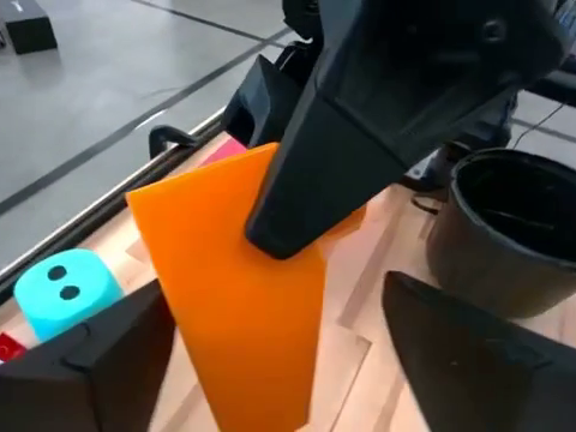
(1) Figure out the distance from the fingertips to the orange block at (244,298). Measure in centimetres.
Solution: It's 2.3 cm.
